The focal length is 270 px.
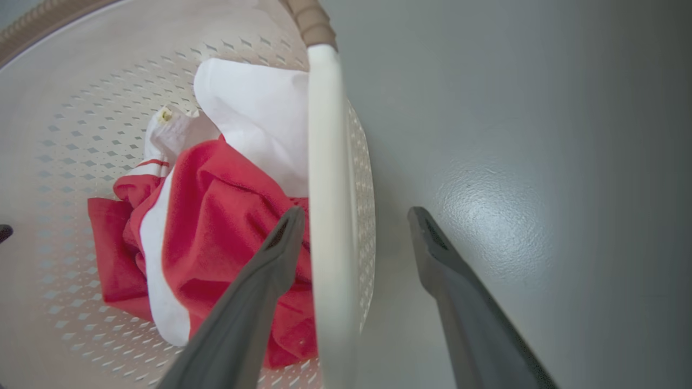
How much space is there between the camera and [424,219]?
9.9cm

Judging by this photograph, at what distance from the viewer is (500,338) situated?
0.188 feet

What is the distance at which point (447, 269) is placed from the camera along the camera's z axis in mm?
76

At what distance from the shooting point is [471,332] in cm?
6.1

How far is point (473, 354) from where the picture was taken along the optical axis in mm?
57

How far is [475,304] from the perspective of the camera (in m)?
0.066

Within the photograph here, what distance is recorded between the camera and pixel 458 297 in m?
0.069

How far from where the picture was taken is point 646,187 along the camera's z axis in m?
0.157
